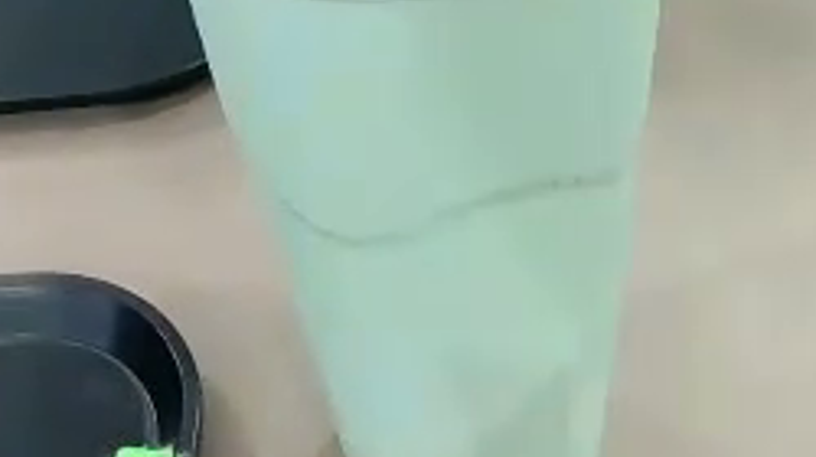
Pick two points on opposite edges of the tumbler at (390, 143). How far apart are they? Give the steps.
Physical size: about 7.1 cm
Edge pixels: (230, 125), (635, 173)
Size in pixels = sqrt((635 - 230)^2 + (173 - 125)^2) = 408 px
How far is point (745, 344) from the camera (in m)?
0.311
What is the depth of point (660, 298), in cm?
32.6
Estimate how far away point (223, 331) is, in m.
0.319
